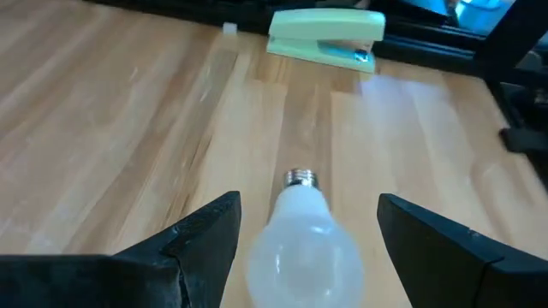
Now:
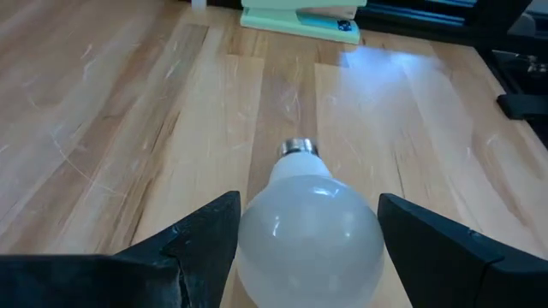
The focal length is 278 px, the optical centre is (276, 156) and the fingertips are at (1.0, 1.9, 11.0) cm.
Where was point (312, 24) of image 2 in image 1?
[332, 53]
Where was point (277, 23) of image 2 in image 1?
[300, 51]
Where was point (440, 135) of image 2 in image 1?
[442, 165]
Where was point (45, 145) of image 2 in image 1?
[103, 160]
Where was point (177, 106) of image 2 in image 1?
[211, 127]
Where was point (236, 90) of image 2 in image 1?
[261, 114]
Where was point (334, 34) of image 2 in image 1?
[351, 63]
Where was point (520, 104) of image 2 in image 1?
[521, 138]
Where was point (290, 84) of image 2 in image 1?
[309, 110]
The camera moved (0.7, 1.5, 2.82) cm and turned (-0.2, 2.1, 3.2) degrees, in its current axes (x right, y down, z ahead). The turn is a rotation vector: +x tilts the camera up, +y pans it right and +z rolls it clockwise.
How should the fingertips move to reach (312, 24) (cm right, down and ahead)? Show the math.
In image 1: (332, 53)
Lens distortion: small
With the camera's turn undone = (332, 53) rotated by (0.2, -2.1, -3.2) degrees = (316, 50)
Disparity in y = 50 - 24 = 26 px
Pixels from centre = 50 - 156 = -106 px
Depth = (focal length · move down - pixels from centre · move ahead) / disparity = (278 · 1.5 - (-106) · 2.82) / 26 = (417 - (-298.92)) / 26 = 715.92 / 26 = 27.5 cm
Right of the camera = (x - centre x) · depth / focal length = (312 - 276) · 27.5 / 278 = 3.6 cm
Down from the camera = (y - centre y) · depth / focal length = (24 - 156) · 27.5 / 278 = -13.1 cm
Offset = (right, down, depth) - fingertips = (3.6, -13.1, 27.5) - (1.0, 1.9, 11.0) = (2.6, -15.0, 16.5) cm
Between the fingers? no
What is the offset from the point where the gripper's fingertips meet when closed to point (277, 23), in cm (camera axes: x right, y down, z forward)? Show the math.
In image 1: (300, 51)
Lens distortion: small
With the camera's turn undone = (300, 51) rotated by (0.2, -2.1, -3.2) degrees = (284, 49)
Disparity in y = 49 - 23 = 26 px
Pixels from centre = 49 - 156 = -107 px
Depth = (focal length · move down - pixels from centre · move ahead) / disparity = (278 · 1.5 - (-107) · 2.82) / 26 = (417 - (-301.74)) / 26 = 718.74 / 26 = 27.6 cm
Right of the camera ≈ 0.2 cm
Down from the camera ≈ -13.4 cm
Offset = (right, down, depth) - fingertips = (0.2, -13.4, 27.6) - (1.0, 1.9, 11.0) = (-0.8, -15.3, 16.6) cm
Between the fingers? no
